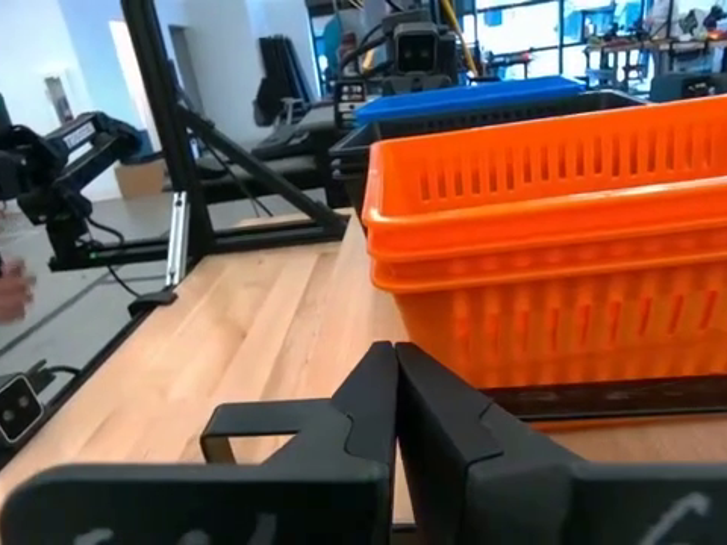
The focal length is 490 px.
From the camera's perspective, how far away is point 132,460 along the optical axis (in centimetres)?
36.9

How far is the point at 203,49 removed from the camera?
4.904 m

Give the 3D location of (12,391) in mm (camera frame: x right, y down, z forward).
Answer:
(-292, 99, 397)

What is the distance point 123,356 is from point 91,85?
16.135 ft

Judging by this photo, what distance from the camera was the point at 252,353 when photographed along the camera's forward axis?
493 mm

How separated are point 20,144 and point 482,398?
921mm

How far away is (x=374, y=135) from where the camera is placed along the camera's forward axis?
1.101ft

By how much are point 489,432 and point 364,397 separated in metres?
0.020

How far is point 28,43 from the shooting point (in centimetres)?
409.5

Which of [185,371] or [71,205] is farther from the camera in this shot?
[71,205]

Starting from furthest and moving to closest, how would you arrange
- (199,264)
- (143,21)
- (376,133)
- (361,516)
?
(199,264), (143,21), (376,133), (361,516)

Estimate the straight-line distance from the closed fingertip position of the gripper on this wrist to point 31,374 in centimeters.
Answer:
45.0

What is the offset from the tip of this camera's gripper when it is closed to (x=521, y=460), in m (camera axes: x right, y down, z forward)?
(0.011, 0.003, -0.051)

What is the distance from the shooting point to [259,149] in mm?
1207

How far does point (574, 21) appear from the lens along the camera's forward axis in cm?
482.7

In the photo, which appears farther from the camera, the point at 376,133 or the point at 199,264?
the point at 199,264

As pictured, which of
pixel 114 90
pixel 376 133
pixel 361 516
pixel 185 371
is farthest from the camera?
pixel 114 90

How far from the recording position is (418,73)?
0.562m

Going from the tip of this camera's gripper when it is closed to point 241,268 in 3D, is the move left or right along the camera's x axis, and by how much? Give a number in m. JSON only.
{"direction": "left", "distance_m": 0.189}

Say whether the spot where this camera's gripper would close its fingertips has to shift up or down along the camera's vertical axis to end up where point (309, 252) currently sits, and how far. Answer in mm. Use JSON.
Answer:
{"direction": "up", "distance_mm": 50}

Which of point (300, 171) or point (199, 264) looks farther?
point (300, 171)

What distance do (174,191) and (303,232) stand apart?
0.681 feet

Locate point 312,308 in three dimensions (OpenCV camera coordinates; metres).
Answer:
(-0.059, 0.041, 0.569)

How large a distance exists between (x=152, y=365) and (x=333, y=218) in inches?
14.48

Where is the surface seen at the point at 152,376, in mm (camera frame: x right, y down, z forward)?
(-209, 102, 478)

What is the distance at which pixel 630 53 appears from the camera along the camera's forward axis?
16.023ft

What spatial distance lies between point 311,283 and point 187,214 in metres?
0.258
